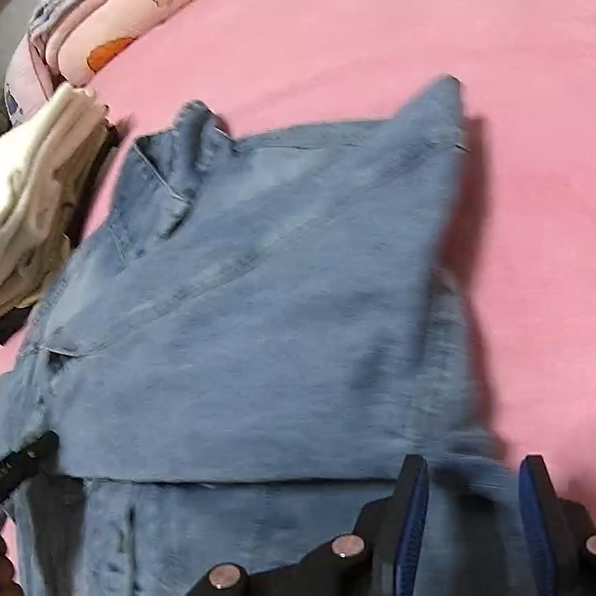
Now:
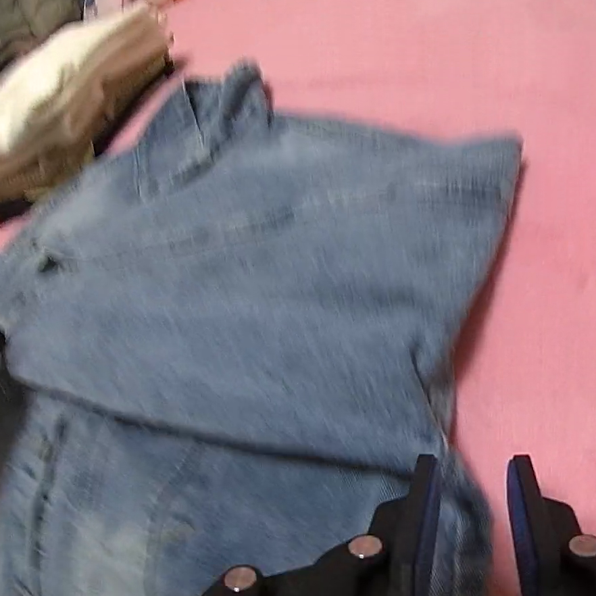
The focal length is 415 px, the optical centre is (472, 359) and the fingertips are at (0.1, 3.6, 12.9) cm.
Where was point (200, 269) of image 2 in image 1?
[187, 324]
